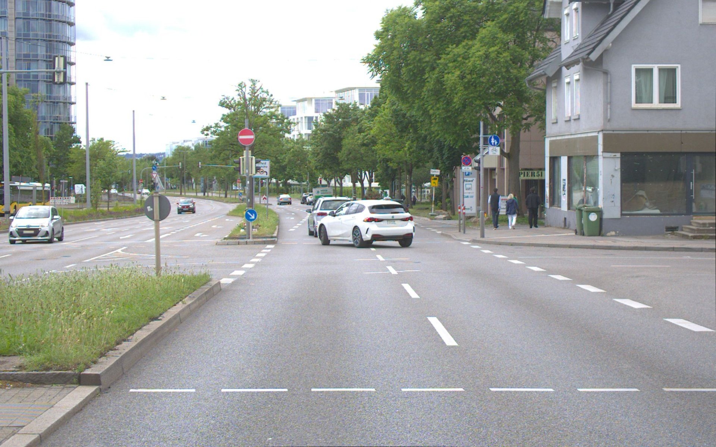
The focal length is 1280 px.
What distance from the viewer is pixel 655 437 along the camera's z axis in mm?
8254

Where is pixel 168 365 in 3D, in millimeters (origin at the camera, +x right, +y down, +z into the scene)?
(-1677, 1307, 11442)

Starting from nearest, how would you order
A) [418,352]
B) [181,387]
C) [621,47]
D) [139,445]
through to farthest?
[139,445], [181,387], [418,352], [621,47]

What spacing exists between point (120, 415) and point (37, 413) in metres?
0.57

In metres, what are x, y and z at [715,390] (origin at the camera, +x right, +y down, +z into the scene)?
(2.90, 1.38, 10.30)

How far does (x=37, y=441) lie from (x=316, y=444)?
5.56ft

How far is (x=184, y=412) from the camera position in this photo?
358 inches

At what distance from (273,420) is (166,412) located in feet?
2.82

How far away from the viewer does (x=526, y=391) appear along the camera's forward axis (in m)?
10.2

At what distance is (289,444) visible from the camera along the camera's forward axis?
26.3ft

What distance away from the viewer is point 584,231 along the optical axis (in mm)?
46227

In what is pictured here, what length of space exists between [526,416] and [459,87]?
1993 inches

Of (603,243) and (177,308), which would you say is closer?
(177,308)

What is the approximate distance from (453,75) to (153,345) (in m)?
49.4

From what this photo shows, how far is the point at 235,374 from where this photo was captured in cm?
1095

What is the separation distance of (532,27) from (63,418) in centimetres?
5279

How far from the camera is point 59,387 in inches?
387

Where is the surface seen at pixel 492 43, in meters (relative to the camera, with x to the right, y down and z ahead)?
(6.29, -8.05, 58.81)

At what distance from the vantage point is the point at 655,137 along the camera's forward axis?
43566mm

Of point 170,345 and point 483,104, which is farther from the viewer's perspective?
point 483,104

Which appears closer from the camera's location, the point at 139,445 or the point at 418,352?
the point at 139,445

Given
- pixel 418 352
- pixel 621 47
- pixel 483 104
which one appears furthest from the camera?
pixel 483 104

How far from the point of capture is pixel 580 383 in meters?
10.7
